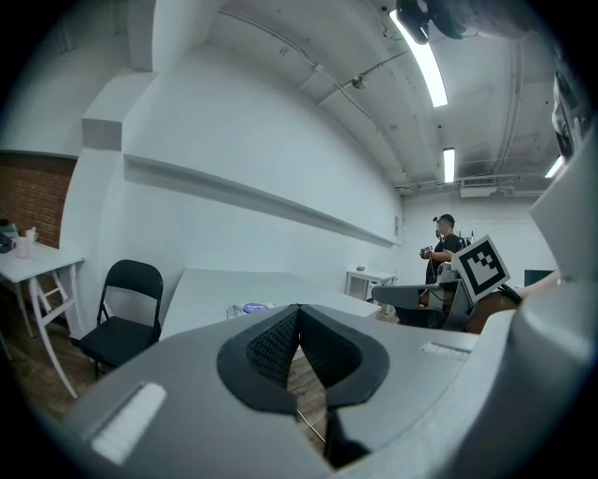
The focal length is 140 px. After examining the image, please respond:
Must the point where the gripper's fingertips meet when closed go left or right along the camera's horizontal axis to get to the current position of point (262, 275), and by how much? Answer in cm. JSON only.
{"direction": "left", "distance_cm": 32.4}

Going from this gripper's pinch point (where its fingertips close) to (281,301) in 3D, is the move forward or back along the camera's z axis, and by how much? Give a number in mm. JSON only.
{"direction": "forward", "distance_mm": 567}

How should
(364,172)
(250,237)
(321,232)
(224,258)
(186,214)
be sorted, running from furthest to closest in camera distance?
(364,172)
(321,232)
(250,237)
(224,258)
(186,214)

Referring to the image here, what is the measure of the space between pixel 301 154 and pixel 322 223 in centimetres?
84.5

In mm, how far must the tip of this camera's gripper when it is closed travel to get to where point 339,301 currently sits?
773

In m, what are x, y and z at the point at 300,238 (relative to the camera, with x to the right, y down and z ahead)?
(0.019, 0.022, 1.554)

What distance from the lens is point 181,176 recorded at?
0.848 meters

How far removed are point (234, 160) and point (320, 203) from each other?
3.151 feet

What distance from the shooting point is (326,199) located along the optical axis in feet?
5.242

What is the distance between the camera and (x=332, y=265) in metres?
1.894

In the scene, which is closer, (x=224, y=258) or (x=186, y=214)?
(x=186, y=214)

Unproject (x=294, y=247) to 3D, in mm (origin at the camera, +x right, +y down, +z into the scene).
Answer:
(-42, 123, 1515)

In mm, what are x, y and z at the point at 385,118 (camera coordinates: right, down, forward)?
(1418, -1928, 1681)

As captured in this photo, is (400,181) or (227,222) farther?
(400,181)

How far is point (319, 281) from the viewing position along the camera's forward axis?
1756 mm

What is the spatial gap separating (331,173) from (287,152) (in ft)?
2.142

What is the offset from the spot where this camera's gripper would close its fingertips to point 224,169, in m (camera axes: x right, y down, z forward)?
(-0.560, -0.549, 0.816)

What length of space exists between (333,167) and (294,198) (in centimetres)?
79.7

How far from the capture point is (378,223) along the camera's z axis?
253.2cm

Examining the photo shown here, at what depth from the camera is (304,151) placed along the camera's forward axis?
1.400 meters

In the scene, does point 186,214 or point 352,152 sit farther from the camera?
point 352,152

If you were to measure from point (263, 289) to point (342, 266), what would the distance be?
1508 millimetres

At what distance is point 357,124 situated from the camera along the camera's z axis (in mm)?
1817

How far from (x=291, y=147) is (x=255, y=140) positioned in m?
0.381

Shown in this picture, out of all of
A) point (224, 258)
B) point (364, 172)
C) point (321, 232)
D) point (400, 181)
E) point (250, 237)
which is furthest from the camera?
point (400, 181)

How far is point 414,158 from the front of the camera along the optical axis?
235.3 centimetres

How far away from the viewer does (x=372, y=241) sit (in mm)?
2618
